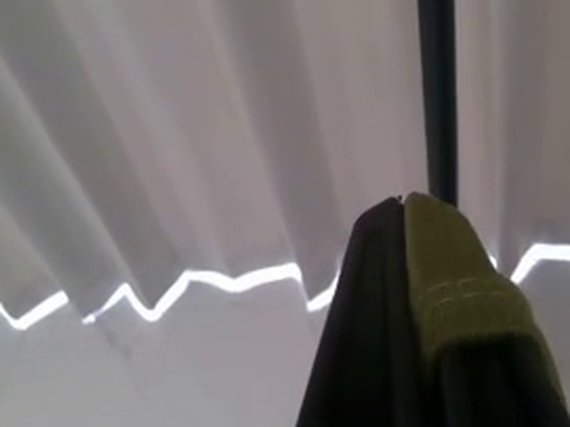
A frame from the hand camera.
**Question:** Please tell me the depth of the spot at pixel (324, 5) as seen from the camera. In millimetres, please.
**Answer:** approx. 1089 millimetres

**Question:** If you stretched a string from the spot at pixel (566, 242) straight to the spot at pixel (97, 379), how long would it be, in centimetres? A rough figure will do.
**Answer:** approx. 105 centimetres

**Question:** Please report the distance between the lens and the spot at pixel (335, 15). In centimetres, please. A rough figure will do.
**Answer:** approx. 110 centimetres

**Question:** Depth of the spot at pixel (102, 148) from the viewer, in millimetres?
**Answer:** approx. 1342 millimetres

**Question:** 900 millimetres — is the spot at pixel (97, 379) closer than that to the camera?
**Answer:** no

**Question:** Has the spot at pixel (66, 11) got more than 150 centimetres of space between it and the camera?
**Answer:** no

